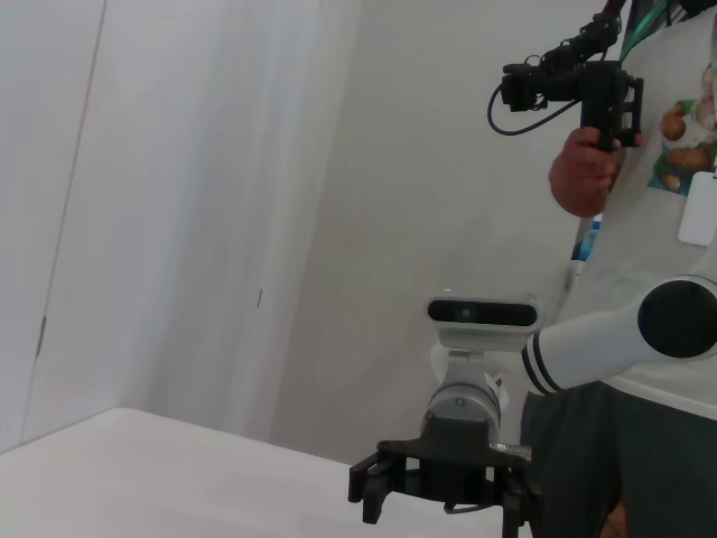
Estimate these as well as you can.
depth reading for the spot at 346,158 - 1.9 meters
the person at 639,169 vs the spot at 282,103 farther - The spot at 282,103
camera-to-spot at 234,251 distance - 1.3 meters
range the person at 639,169 to the spot at 280,309 - 1.0 meters
